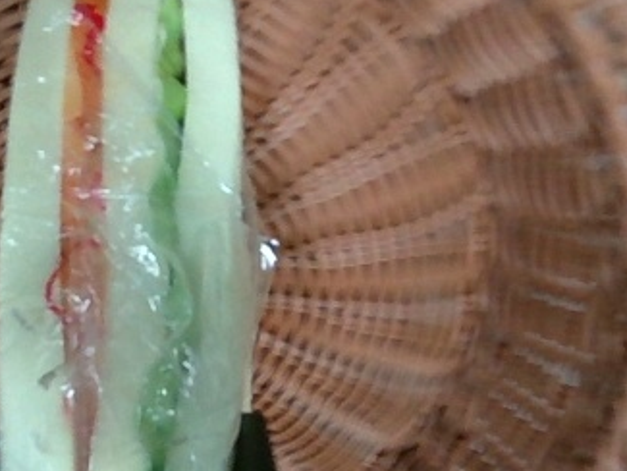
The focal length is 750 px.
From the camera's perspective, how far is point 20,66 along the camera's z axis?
0.464 feet

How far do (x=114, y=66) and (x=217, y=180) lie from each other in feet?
0.100

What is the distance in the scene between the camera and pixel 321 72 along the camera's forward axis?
20.8 centimetres

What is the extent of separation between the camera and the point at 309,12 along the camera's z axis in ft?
0.660

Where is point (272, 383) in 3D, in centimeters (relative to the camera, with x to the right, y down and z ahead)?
(-1.4, 4.8, 24.4)

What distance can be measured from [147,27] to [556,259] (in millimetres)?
128

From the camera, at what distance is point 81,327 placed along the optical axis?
0.136 m

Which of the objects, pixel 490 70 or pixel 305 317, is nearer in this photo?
pixel 490 70

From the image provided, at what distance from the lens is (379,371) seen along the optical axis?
243 millimetres

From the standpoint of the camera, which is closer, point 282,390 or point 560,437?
point 560,437

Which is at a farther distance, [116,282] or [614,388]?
[614,388]

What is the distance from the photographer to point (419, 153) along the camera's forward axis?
0.217 m

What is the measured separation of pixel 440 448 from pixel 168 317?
134 mm

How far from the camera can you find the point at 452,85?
207 mm

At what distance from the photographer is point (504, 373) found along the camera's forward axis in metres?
0.233

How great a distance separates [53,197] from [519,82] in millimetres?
119

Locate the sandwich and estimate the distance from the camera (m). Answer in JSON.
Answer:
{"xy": [128, 311], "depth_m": 0.139}

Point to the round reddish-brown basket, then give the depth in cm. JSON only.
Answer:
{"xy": [477, 155], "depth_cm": 21.6}

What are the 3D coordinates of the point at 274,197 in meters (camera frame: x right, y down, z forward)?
(-0.012, -0.011, 0.223)
